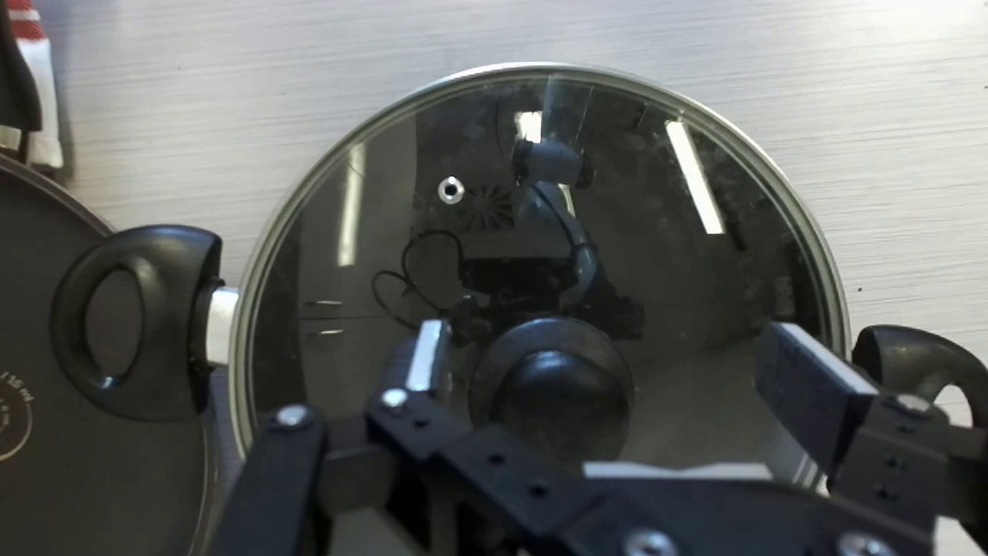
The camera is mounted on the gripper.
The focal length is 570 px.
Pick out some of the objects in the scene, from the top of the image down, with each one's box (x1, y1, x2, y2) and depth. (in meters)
- red and white packet: [0, 0, 63, 168], 0.293 m
- black pot with lid: [51, 63, 849, 487], 0.219 m
- black frying pan: [0, 157, 218, 556], 0.332 m

